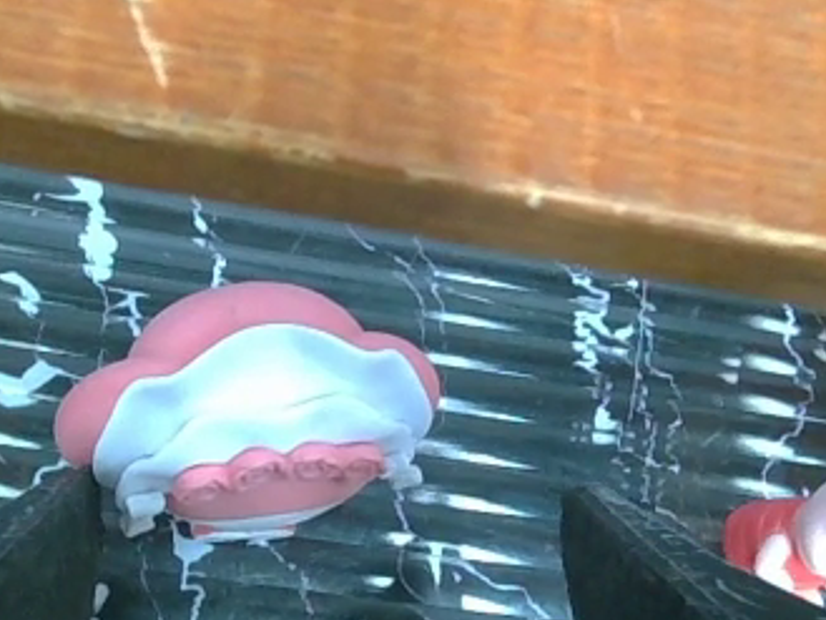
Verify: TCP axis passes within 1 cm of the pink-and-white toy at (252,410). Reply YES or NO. NO
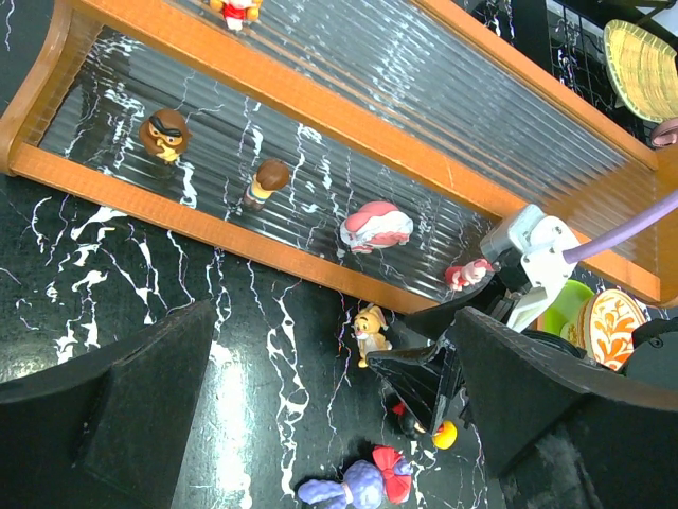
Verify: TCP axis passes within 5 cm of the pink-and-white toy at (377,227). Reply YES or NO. NO
